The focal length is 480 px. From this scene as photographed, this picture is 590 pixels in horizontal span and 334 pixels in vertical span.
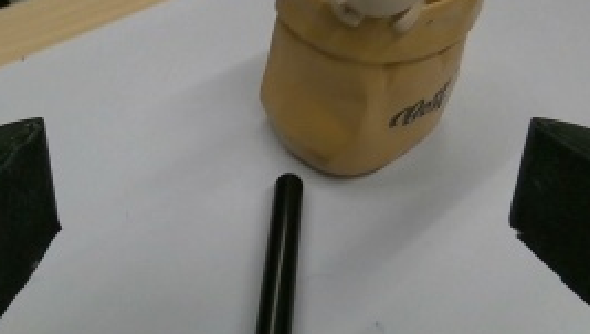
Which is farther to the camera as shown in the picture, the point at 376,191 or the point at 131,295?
the point at 376,191

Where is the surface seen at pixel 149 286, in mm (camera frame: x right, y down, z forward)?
(-53, 43, 171)

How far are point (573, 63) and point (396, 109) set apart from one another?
0.460 feet

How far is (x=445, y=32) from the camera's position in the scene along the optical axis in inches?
6.52

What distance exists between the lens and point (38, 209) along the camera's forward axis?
0.083 meters

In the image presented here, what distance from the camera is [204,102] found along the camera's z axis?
0.234m

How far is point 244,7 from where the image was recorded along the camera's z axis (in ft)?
0.945

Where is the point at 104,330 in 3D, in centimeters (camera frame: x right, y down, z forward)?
(-6.4, 5.5, 16.0)

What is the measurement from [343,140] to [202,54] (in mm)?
113

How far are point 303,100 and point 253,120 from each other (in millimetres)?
47

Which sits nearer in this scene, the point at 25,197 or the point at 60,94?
the point at 25,197

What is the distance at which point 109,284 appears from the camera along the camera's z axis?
17.0cm

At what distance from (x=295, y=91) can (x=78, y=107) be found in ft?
0.381

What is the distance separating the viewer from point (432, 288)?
176mm

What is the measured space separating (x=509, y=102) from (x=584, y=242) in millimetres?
171

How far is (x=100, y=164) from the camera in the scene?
0.676 feet

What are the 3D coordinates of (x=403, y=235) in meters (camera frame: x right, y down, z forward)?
(0.041, 0.026, 0.190)

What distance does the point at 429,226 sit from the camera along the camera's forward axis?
193 millimetres

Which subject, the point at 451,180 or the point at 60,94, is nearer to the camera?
the point at 451,180

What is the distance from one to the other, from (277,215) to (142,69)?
4.88 inches

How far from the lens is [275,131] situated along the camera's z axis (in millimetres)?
223

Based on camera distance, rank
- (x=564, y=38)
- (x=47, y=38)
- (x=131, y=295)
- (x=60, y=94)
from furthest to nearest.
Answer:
(x=47, y=38) > (x=564, y=38) > (x=60, y=94) > (x=131, y=295)

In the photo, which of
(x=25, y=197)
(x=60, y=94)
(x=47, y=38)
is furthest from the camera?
(x=47, y=38)
